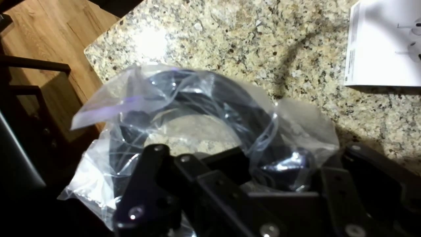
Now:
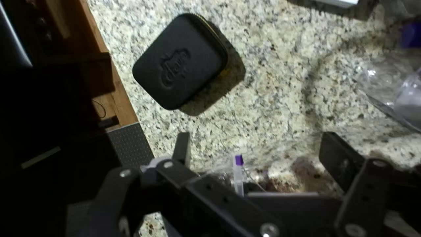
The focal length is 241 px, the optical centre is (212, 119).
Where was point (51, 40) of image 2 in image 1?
[56, 147]
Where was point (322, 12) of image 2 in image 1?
[401, 94]
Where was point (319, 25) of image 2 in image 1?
[401, 107]
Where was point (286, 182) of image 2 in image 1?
out of view
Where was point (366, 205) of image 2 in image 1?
on the gripper
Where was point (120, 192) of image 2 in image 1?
on the gripper
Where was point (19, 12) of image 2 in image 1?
[28, 131]
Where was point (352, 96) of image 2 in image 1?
out of view
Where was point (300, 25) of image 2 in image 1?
[379, 110]
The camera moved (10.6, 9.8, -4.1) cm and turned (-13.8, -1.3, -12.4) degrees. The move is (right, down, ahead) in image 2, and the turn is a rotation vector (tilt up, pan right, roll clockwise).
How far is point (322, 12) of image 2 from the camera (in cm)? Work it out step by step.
In image 1: (401, 94)
Lens distortion: small
With the camera's turn undone = (401, 94) rotated by (13.8, 1.3, 12.4) degrees = (424, 77)
Shift in x = 424 - 322 = 102 px
Pixels from centre = 424 - 212 = 212 px
Depth = (focal length · move right - pixels from centre · move ahead) / shift = (241 · 10.6 - 212 · (-4.1)) / 102 = (2554.6 - (-869.2)) / 102 = 3423.8 / 102 = 33.6 cm
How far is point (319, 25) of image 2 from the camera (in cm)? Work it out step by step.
In image 1: (401, 107)
Lens distortion: small
With the camera's turn undone = (401, 107) rotated by (13.8, 1.3, 12.4) degrees = (419, 91)
Shift in x = 419 - 319 = 100 px
Pixels from centre = 419 - 212 = 207 px
Depth = (focal length · move right - pixels from centre · move ahead) / shift = (241 · 10.6 - 207 · (-4.1)) / 100 = (2554.6 - (-848.7)) / 100 = 3403.3 / 100 = 34.0 cm
